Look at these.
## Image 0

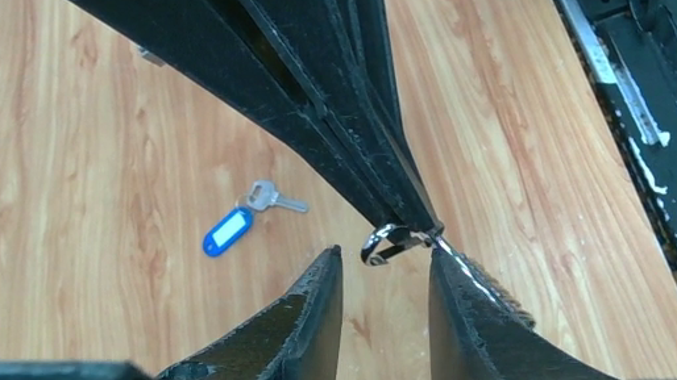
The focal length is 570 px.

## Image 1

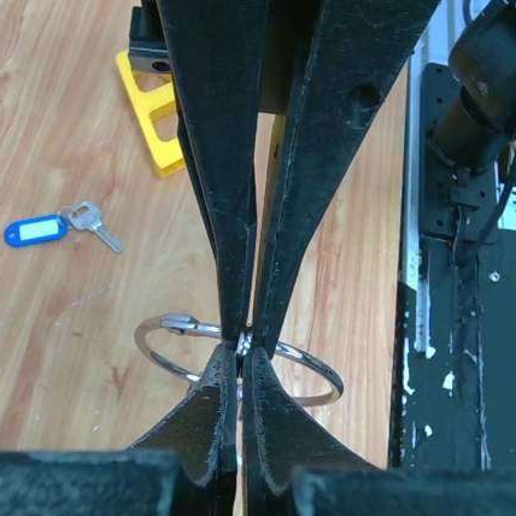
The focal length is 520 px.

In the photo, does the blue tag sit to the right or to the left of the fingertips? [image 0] Left.
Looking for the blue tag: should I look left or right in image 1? Left.
